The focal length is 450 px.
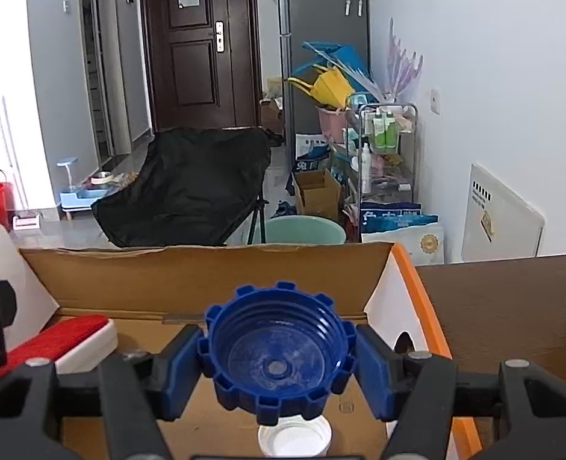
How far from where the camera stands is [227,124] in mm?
4542

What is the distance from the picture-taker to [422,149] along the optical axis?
1.783m

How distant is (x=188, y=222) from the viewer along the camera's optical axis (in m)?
1.480

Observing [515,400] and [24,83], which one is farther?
[24,83]

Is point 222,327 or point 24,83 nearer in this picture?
point 222,327

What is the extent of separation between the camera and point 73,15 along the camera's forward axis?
2696 mm

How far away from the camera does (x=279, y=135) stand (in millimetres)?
3811

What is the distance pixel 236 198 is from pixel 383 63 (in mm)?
1340

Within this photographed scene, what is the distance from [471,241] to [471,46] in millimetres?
609

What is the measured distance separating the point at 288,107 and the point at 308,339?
280.6cm

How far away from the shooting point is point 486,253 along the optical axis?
120.2 centimetres

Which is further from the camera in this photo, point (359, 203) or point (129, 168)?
point (129, 168)

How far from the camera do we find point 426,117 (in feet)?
5.611

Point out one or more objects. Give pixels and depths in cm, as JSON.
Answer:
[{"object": "red-and-white brush", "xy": [79, 336], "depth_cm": 27.6}, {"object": "cardboard box", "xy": [205, 276], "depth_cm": 35.2}, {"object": "white cap", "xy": [294, 440], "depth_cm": 23.5}, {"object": "blue cap", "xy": [277, 360], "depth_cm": 14.2}]

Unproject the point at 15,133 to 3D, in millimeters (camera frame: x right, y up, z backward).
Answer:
(-1612, 582, -2315)

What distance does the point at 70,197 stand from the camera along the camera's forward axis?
2.525 m

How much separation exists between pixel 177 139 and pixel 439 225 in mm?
995

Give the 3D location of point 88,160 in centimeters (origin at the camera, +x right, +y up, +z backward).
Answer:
(-143.8, 51.5, -308.2)
